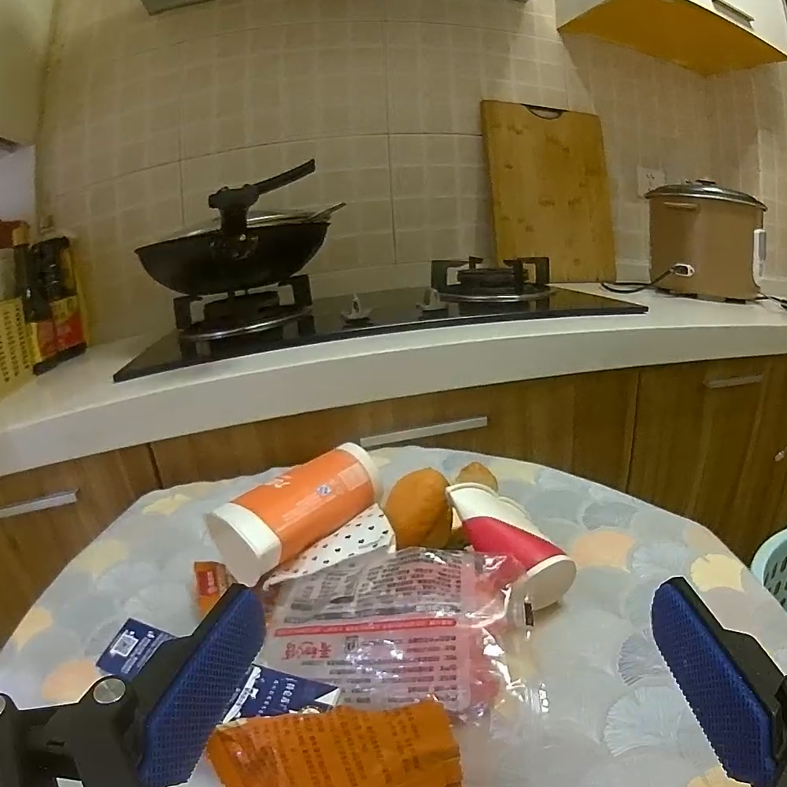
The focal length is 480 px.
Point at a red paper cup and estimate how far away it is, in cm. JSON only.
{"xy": [519, 548], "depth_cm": 27.6}
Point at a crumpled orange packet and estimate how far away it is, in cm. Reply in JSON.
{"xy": [342, 782], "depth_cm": 14.6}
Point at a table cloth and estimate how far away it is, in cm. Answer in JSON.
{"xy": [618, 759], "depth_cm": 19.9}
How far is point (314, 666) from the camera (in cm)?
21.7
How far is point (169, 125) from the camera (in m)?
0.70
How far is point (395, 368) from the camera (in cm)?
48.2
